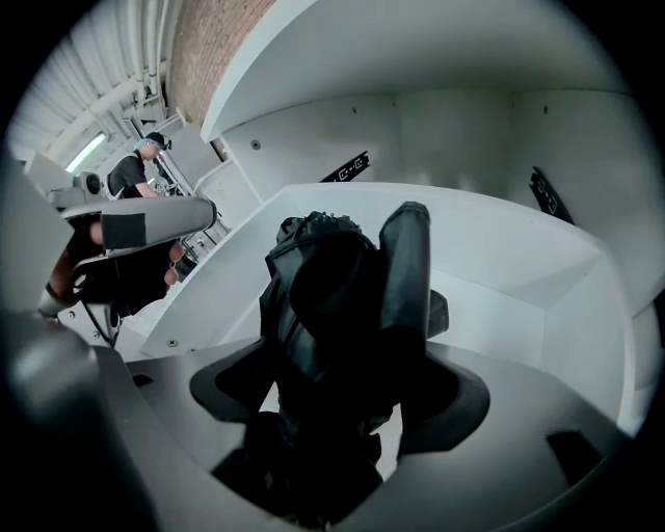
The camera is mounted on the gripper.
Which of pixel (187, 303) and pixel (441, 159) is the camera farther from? Pixel (441, 159).
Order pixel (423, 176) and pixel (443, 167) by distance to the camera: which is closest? Pixel (443, 167).
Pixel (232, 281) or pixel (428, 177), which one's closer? Pixel (232, 281).
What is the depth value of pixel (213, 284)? Approximately 0.163 m.
